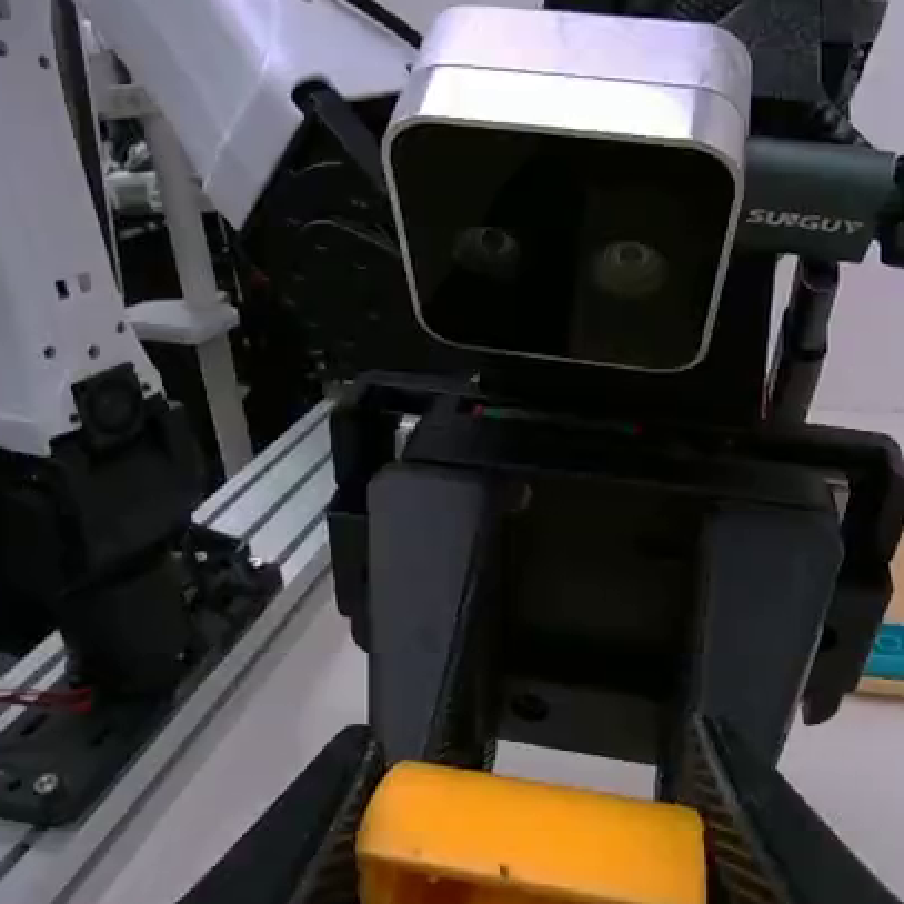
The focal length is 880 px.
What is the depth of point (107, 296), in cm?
38.1
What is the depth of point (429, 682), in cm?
11.9
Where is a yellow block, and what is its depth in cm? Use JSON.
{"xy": [494, 874], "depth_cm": 7.5}
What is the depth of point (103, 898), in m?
0.398
